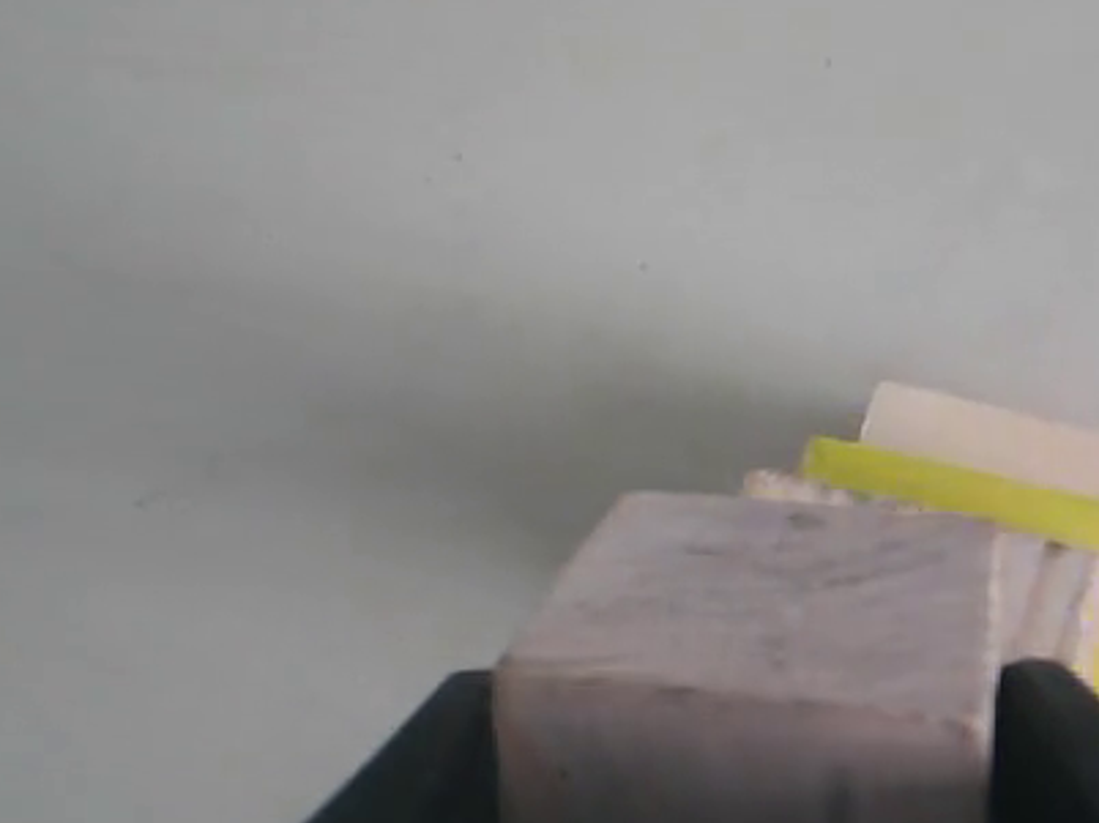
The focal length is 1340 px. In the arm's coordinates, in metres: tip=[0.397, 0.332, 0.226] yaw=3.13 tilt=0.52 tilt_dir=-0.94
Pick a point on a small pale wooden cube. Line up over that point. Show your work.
Small pale wooden cube: at (747, 690)
Where the gripper would land: (757, 772)
Error right in the image ≈ 0.006 m
Error up in the image ≈ 0.011 m
Image right, in the arm's axes = (cos(yaw), sin(yaw)) = (cos(3.13), sin(3.13)) = (-1.000, 0.012)
Image up, in the arm's axes = (-sin(yaw), cos(yaw)) = (-0.012, -1.000)
Move = error right * image right + error up * image up = 0.006 * (-1.000, 0.012) + 0.011 * (-0.012, -1.000) = (-0.006, -0.011) m
Goal = tip + move = (0.397, 0.332) + (-0.006, -0.011) = (0.391, 0.321) m
Distance to move = sqrt((-0.006)^2 + (-0.011)^2) = 0.013 m
Lined up before moving (within 0.02 m)? 0.013 < 0.02, so yes
